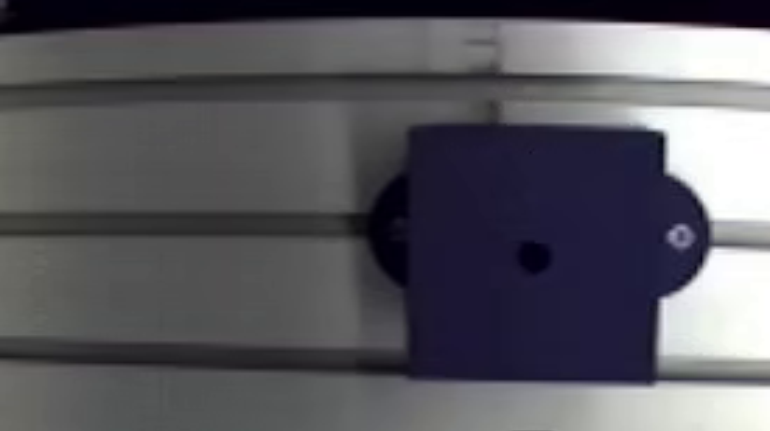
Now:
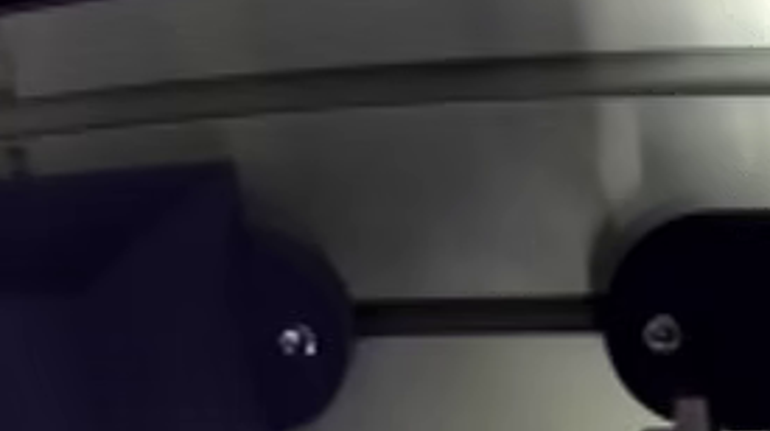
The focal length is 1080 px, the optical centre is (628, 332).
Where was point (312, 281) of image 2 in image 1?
[693, 202]
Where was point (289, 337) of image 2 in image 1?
[675, 232]
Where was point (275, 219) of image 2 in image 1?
[668, 168]
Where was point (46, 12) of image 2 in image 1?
[536, 21]
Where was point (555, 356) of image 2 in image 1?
out of view
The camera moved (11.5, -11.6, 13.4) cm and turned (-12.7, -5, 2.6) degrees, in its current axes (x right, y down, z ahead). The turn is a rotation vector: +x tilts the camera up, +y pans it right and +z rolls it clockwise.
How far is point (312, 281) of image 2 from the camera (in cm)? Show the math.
Same point in image 1: (693, 202)
Lens distortion: too large to triangulate
Depth ≈ 21.5 cm
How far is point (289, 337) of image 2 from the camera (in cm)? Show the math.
Same point in image 1: (675, 232)
Lens distortion: too large to triangulate
Depth ≈ 21.7 cm
